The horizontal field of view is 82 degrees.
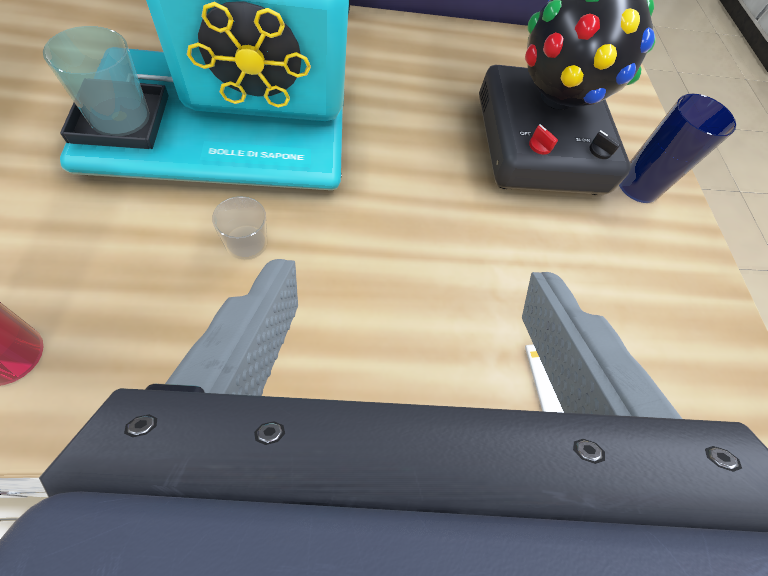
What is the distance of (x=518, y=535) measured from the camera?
56mm

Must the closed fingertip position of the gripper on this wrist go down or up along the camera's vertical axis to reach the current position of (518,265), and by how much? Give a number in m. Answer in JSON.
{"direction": "up", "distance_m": 0.027}

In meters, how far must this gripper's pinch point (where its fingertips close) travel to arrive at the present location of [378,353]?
0.280

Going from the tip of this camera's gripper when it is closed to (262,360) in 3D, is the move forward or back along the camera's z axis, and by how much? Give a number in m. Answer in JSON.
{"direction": "back", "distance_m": 0.041}

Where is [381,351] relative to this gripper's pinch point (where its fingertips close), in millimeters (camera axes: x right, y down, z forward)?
(-13, 63, 273)

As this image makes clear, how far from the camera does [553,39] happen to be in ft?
1.496

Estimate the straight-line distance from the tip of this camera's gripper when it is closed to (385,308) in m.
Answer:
0.297

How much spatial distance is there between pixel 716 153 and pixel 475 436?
2.567 metres

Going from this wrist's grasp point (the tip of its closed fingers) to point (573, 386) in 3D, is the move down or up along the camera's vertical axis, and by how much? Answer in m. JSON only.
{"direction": "down", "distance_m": 0.026}

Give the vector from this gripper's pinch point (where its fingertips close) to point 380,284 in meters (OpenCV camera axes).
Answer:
(-0.014, -0.004, 0.309)

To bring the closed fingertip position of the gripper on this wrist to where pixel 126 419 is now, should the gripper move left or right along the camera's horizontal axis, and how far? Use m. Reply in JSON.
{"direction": "left", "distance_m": 0.052}

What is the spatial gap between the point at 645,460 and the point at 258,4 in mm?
466

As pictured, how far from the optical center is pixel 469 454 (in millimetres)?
67

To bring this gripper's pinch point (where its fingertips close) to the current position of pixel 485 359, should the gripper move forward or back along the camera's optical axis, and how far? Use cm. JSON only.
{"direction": "forward", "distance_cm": 28.3}

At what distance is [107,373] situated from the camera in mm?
394

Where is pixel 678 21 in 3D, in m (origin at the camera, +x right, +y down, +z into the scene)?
(1.714, -1.551, 2.552)

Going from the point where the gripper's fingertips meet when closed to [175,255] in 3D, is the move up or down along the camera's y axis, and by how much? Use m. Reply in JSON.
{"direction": "up", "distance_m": 0.034}

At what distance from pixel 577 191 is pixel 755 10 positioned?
9.727 feet

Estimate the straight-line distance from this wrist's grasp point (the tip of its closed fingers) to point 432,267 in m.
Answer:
0.331

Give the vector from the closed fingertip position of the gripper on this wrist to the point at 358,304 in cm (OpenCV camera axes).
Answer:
(-3.7, 1.7, 29.4)
